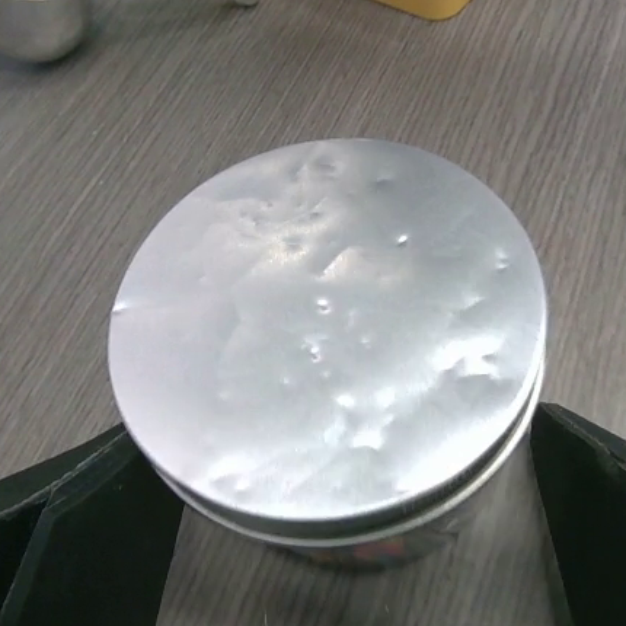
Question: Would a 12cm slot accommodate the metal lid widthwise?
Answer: yes

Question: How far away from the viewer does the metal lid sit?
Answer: 10.0cm

